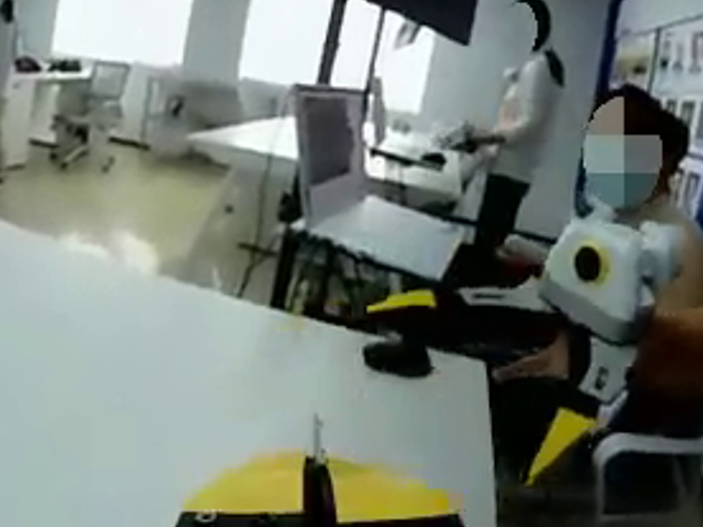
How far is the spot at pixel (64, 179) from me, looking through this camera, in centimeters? roughly 381.8 centimeters
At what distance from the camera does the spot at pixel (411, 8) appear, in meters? roughly 0.909 meters
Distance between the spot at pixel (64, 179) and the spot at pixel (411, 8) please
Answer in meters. roughly 3.767 meters
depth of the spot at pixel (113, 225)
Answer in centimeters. roughly 320.3 centimeters
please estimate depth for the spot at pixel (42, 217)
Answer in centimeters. roughly 300.7 centimeters
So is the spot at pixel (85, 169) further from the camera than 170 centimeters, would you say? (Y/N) Y
